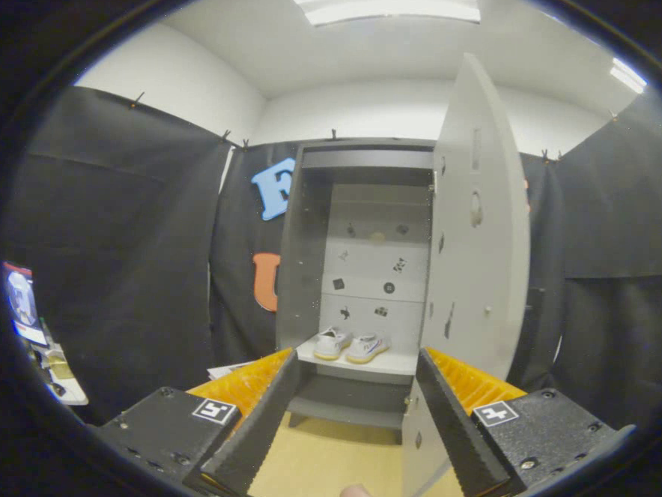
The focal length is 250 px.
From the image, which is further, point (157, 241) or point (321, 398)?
point (157, 241)

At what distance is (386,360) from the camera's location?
1.892ft

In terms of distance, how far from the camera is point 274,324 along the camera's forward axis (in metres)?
1.094

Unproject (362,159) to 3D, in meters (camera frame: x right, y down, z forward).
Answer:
(0.085, -0.293, 0.656)

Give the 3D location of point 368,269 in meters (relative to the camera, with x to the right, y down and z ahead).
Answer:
(0.123, 0.080, 0.807)

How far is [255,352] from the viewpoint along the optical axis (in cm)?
109.7

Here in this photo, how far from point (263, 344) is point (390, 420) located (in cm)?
75.5

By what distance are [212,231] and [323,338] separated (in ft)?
3.231

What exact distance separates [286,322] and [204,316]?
0.828 metres

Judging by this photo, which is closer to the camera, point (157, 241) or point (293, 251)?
point (293, 251)

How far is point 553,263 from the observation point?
0.853m

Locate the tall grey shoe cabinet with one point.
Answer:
[308,239]

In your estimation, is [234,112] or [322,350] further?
[234,112]

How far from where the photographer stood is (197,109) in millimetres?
1465

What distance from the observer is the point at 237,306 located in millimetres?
1142

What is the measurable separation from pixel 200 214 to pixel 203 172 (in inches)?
10.71

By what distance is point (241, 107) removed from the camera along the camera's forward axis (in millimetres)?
1894

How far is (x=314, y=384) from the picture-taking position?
0.709 meters
